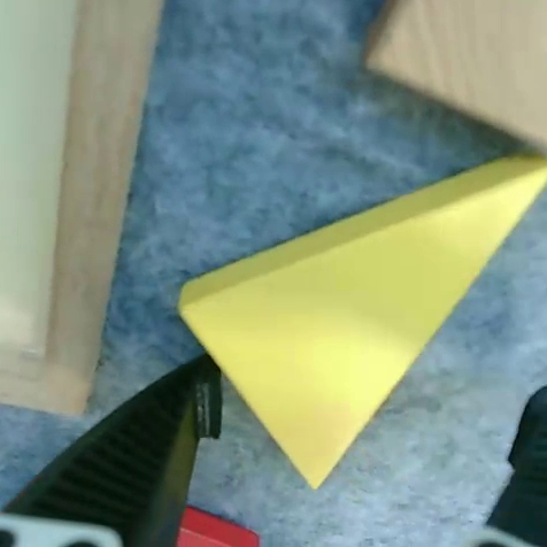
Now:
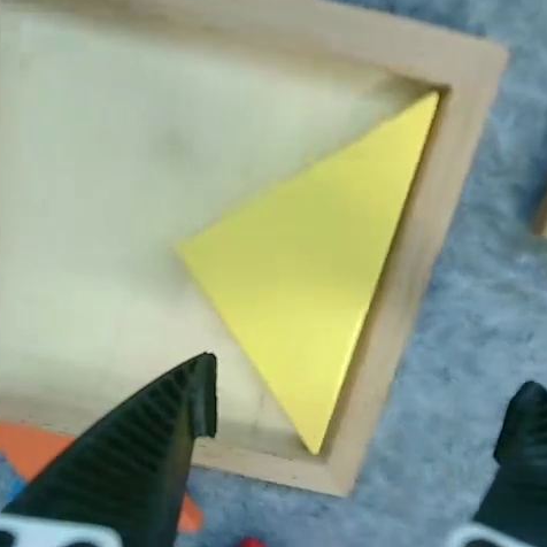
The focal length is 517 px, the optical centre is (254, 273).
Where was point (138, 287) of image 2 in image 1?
out of view
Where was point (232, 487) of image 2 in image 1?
[18, 406]
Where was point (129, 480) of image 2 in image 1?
on the gripper
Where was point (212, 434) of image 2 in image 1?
moved
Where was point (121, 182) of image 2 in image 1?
out of view
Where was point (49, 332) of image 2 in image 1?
out of view
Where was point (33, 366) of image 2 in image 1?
out of view
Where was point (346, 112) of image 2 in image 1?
out of view
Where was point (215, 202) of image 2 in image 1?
out of view
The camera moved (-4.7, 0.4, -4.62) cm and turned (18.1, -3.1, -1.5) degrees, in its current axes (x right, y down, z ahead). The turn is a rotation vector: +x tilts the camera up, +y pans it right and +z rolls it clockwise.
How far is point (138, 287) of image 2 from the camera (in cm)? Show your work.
In image 1: out of view, so can't triangulate
Depth: about 13.9 cm
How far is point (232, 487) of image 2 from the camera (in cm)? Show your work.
In image 1: (18, 406)
Lens distortion: small
Corrected for the turn = (18, 406) rotated by (-18.1, 3.1, 1.5) degrees = (14, 589)
Disparity in x = 14 - 232 = -218 px
Pixels from centre = 14 - 254 = -240 px
Depth = (focal length * move right - pixels from centre * move ahead) / disparity = (517 * (-4.7) - (-240) * (-4.62)) / (-218) = (-2429.9 - 1108.8) / (-218) = -3538.7 / (-218) = 16.2 cm
